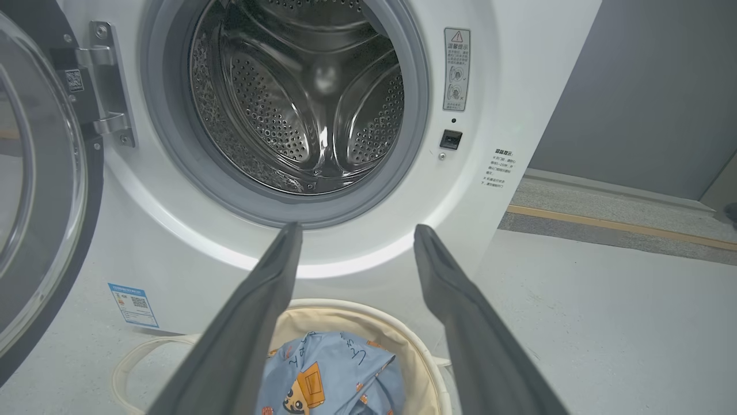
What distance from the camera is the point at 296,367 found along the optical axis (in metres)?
0.320

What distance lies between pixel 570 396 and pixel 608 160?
113.7 centimetres

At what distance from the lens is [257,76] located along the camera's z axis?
1.977 ft

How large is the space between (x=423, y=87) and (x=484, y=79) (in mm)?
63

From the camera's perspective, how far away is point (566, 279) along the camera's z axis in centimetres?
91.6

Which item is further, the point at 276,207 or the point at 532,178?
the point at 532,178

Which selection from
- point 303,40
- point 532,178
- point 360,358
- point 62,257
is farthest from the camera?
point 532,178

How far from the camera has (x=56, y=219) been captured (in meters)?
0.220

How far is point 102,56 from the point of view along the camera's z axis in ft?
0.928

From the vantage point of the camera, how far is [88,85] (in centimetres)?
27.8

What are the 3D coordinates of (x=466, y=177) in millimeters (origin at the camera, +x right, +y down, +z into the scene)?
(121, -31, 346)

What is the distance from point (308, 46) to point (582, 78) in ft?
3.715

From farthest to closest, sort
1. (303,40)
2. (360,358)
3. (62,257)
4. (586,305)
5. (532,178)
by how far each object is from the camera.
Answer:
1. (532,178)
2. (586,305)
3. (303,40)
4. (360,358)
5. (62,257)

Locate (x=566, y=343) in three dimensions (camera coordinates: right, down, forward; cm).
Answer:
(50.2, 35.4, 69.6)

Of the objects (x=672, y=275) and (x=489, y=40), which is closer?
(x=489, y=40)

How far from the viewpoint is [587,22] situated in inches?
9.98

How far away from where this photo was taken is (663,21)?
94.6 cm

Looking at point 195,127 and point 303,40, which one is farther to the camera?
point 303,40

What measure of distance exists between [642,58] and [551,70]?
1235 millimetres

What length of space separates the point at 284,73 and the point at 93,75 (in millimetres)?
364

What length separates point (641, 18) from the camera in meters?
0.956

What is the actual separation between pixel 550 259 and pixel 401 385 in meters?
0.880

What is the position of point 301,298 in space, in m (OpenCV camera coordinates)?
(-0.107, 0.154, 0.456)
